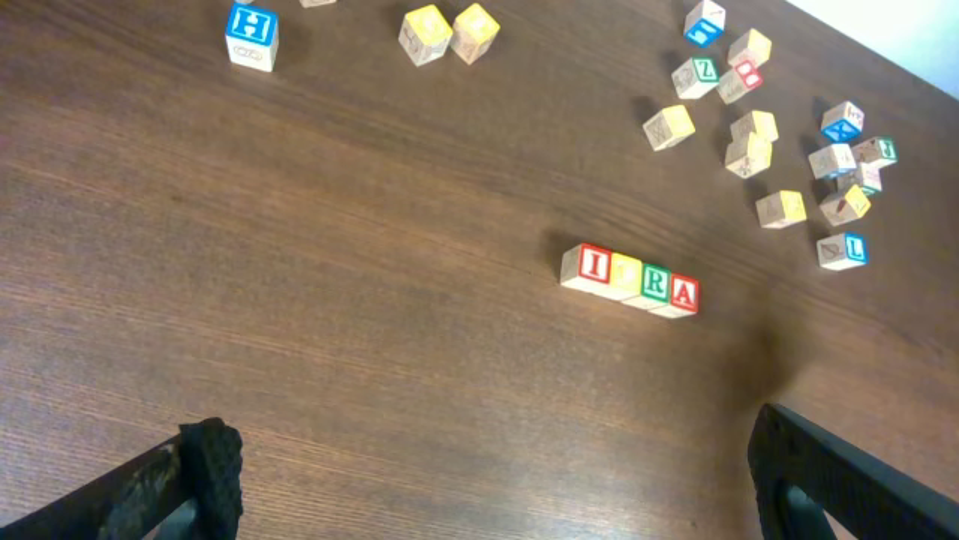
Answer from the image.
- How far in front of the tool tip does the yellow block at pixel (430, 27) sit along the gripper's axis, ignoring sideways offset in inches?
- About 14.7 inches.
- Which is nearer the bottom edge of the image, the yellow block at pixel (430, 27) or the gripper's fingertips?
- The gripper's fingertips are closer to the bottom edge than the yellow block at pixel (430, 27).
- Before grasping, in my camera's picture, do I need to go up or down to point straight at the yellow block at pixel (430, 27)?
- Go up.
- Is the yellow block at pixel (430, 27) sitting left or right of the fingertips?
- Left, that's it.
